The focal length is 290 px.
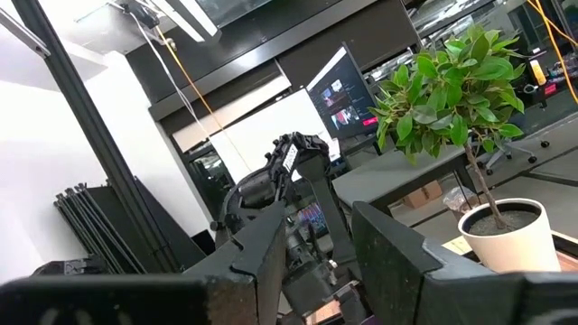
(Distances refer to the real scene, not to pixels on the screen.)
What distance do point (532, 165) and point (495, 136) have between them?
323.7 centimetres

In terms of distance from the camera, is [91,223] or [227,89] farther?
[227,89]

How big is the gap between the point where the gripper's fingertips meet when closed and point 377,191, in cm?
98.8

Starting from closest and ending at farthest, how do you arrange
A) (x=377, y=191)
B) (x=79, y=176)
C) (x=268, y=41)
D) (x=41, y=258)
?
(x=377, y=191)
(x=41, y=258)
(x=79, y=176)
(x=268, y=41)

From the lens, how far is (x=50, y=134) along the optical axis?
9.396 feet

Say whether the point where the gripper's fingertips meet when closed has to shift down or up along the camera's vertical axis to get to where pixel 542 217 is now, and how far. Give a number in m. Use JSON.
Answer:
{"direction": "down", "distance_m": 0.070}

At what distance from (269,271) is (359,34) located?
3839 mm

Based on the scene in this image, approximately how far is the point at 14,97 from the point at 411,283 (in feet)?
12.535

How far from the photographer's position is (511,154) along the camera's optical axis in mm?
3395

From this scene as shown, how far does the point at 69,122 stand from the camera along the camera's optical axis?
10.224 ft

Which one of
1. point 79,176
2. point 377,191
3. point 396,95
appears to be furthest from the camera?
point 79,176

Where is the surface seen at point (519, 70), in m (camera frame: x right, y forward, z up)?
(0.310, 0.396, 0.126)

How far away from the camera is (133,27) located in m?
3.170

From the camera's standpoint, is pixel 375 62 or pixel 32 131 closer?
pixel 32 131

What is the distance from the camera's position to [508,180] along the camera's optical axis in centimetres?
289.3

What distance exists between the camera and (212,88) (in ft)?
11.482

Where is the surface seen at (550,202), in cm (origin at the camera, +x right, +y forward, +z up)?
(198.5, 223.3, -31.1)

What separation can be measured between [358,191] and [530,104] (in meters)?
1.756

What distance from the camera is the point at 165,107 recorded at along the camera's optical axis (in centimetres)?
351.5

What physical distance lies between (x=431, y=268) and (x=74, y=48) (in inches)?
152.90

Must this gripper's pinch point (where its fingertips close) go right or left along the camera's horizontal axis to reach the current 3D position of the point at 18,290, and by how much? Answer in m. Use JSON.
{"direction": "left", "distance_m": 0.043}

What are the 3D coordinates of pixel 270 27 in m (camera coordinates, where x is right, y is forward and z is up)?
(-0.275, 3.460, 1.606)

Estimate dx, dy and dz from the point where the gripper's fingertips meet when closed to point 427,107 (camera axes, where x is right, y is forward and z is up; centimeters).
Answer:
(17.9, 30.3, 9.6)

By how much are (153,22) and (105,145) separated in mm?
2927

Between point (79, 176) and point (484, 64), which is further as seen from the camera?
point (79, 176)

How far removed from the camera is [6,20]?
52.5 centimetres

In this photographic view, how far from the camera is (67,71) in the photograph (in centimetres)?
59.2
